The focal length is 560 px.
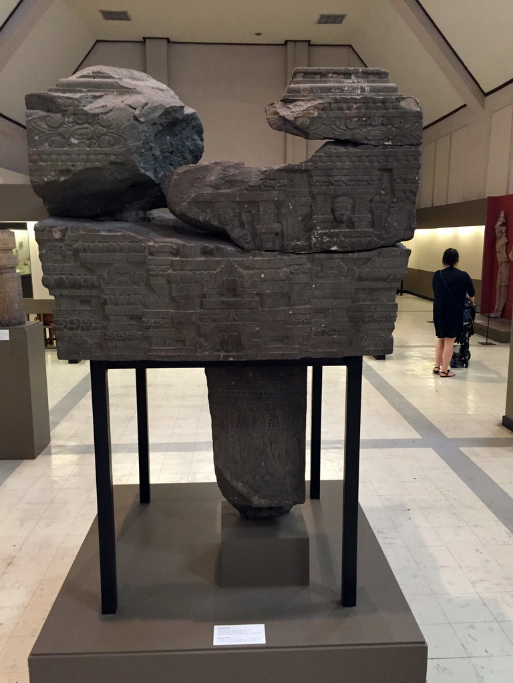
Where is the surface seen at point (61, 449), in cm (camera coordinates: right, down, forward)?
(-169, 94, 484)

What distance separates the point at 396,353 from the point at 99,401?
6669mm

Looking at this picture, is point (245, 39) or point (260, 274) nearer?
point (260, 274)

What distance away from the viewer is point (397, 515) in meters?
3.75

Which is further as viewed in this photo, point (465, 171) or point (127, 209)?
point (465, 171)

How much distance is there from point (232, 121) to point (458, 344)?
696 centimetres

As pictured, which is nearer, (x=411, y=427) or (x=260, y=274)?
(x=260, y=274)

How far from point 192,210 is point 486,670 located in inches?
93.2

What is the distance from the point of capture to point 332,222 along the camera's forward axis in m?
2.20

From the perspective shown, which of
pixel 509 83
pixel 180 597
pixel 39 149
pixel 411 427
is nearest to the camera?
pixel 39 149

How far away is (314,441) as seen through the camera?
343 cm

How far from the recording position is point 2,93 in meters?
9.07

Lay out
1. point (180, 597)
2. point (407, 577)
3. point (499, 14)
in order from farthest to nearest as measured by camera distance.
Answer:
point (499, 14) > point (407, 577) > point (180, 597)

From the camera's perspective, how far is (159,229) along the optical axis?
2.33 metres

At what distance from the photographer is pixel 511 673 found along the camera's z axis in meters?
2.46

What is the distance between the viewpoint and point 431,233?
46.6 feet

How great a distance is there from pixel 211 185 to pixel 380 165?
663 millimetres

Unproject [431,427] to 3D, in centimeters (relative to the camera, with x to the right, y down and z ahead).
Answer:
(166, 82, 532)

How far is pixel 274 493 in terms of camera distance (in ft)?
9.02

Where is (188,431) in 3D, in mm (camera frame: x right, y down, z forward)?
(-644, 845, 5246)

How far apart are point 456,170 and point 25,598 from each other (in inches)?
480

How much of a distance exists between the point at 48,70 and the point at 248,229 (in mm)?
9645

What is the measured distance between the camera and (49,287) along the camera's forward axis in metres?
2.22
